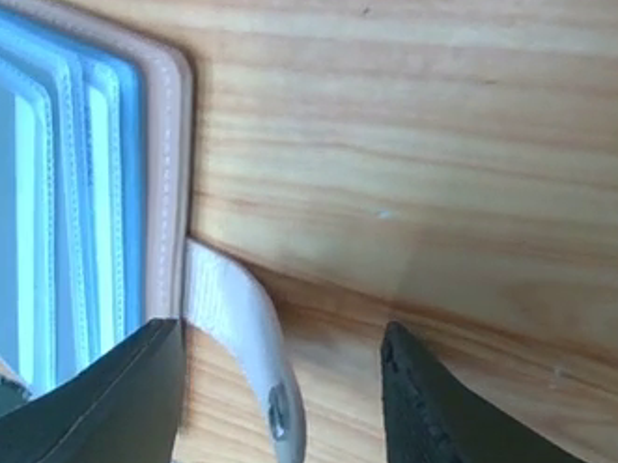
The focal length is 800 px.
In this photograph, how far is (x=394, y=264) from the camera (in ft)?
0.472

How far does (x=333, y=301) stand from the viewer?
6.14 inches

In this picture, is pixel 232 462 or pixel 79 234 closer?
pixel 79 234

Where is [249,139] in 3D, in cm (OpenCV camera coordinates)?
(-1.1, -1.8, 15.2)

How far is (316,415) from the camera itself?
0.172 meters

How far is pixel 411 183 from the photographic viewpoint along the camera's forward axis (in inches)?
5.33

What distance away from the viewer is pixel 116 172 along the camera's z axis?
161 mm

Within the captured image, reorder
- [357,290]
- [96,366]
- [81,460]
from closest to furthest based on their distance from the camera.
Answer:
[81,460], [96,366], [357,290]

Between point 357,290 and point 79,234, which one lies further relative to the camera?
point 79,234

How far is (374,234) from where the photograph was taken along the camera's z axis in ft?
0.472

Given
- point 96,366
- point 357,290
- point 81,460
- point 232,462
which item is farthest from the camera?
point 232,462

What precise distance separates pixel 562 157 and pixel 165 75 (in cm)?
7.6

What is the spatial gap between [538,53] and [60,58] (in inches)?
3.63

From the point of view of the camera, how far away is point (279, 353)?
0.162m

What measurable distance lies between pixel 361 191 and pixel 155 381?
0.157 ft

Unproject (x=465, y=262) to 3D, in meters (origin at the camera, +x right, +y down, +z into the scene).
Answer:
(0.026, 0.005, 0.135)

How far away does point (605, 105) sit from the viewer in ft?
0.367

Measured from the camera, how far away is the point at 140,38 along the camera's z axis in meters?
0.155

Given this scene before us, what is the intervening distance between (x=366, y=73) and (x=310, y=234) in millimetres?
35

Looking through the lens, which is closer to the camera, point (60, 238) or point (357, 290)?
point (357, 290)

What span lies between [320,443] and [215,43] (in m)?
0.087

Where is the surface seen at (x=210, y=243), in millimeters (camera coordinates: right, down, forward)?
(-21, 3, 170)
